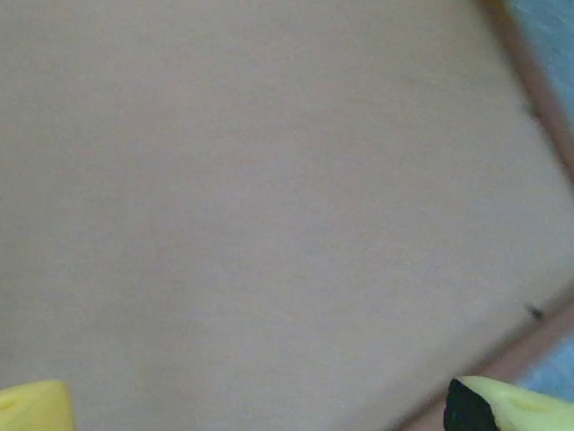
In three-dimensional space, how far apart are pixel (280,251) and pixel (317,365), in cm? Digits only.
5.4
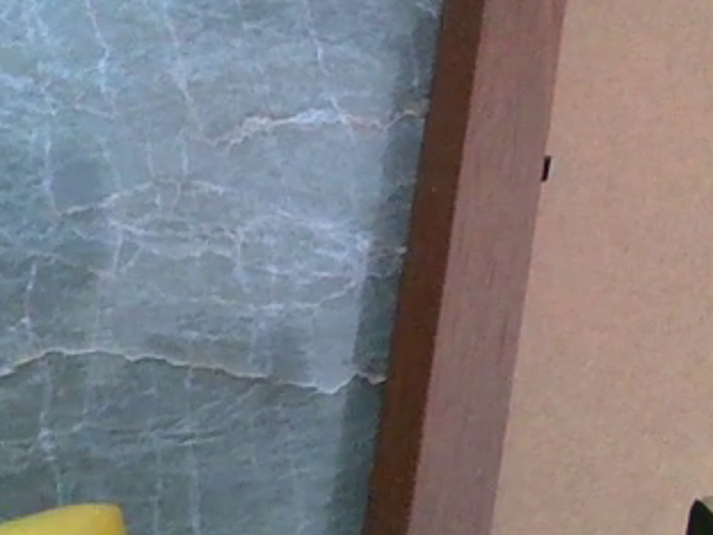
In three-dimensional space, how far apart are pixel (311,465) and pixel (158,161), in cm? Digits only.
5.4
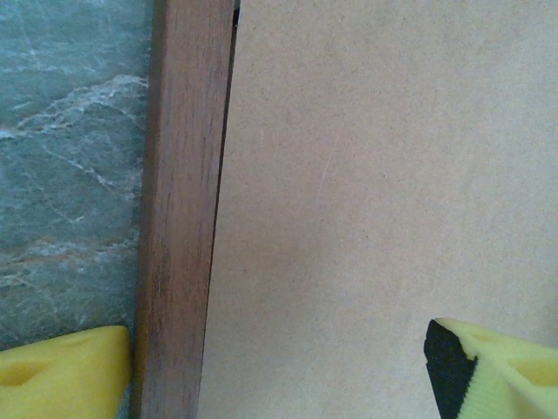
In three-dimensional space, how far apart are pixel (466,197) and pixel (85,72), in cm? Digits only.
16.2
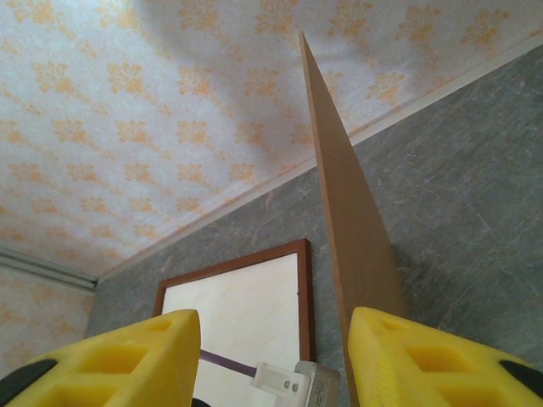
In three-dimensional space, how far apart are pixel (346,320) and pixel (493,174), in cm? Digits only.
36.4
